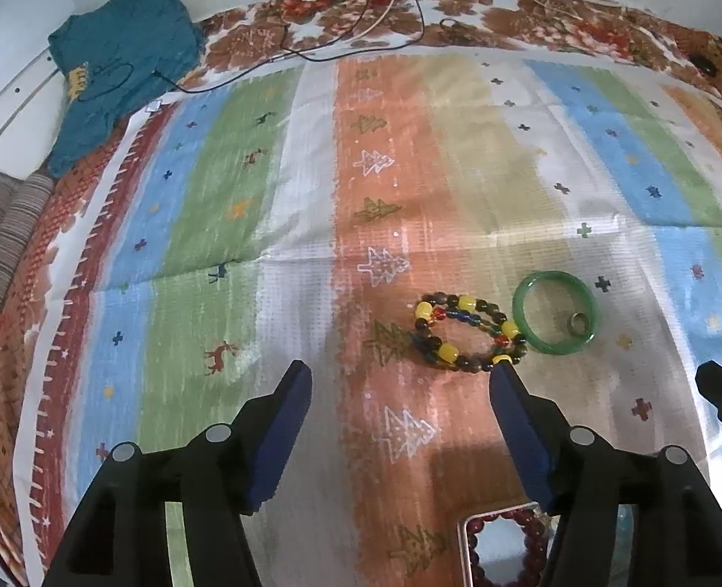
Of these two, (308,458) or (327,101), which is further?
(327,101)

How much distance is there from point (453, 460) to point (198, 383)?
0.203 meters

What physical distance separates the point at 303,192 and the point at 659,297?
36.6 centimetres

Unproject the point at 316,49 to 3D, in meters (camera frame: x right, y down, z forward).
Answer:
(-0.093, -0.440, 0.516)

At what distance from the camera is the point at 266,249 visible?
12.07 inches

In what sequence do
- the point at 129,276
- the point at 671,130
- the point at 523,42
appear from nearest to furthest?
the point at 129,276 → the point at 671,130 → the point at 523,42

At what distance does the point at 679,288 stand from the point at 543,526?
25.8 cm

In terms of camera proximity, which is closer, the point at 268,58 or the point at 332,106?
the point at 332,106

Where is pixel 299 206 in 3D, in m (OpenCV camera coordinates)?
(-0.061, -0.085, 0.332)

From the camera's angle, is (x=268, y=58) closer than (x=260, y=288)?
No

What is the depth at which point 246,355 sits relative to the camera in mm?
261

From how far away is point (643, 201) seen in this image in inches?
11.27

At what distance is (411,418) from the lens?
0.225 m

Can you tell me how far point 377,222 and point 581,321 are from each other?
0.198 meters

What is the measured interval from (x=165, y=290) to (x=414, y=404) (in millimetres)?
252

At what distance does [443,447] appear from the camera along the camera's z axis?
21.6 centimetres

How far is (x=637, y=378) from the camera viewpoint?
0.208m

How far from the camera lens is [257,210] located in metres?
0.336

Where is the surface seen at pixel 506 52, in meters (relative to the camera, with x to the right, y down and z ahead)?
(0.248, -0.433, 0.471)

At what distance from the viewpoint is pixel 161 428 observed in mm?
239

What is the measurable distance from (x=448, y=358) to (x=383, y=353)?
4.7cm

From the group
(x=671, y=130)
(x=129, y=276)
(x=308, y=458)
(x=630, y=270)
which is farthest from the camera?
(x=671, y=130)

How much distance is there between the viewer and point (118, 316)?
299mm
